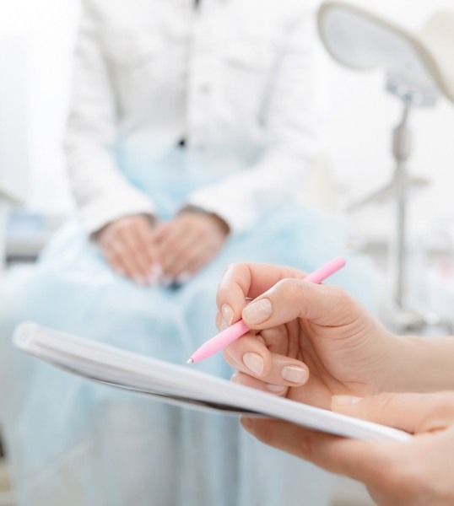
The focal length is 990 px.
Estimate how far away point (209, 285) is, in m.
1.106
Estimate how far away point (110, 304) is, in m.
1.127
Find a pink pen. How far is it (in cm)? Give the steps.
Location: (243, 327)
Edge pixels: (187, 363), (343, 258)
Size in pixels = √((343 - 187)² + (363 - 258)²) = 188 px
True size ≈ 14.5 cm
Depth = focal length × true size / size in pixels = 990 × 14.5 / 188 = 76.4 cm
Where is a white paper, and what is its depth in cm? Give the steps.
Location: (182, 383)
Edge pixels: (13, 339), (408, 437)
Size in pixels = √((408 - 13)² + (437 - 339)²) = 407 px
True size ≈ 28.3 cm
Depth = focal length × true size / size in pixels = 990 × 28.3 / 407 = 68.8 cm
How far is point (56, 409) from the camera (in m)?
1.135
